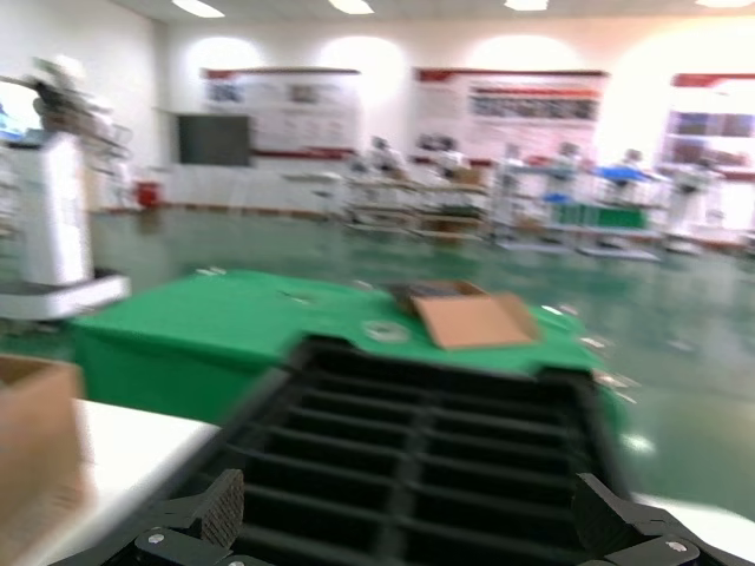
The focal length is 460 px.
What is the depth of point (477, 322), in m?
1.121
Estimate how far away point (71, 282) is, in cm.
282.8
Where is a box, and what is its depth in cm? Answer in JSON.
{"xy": [40, 448], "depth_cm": 41.9}
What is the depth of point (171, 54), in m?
7.029
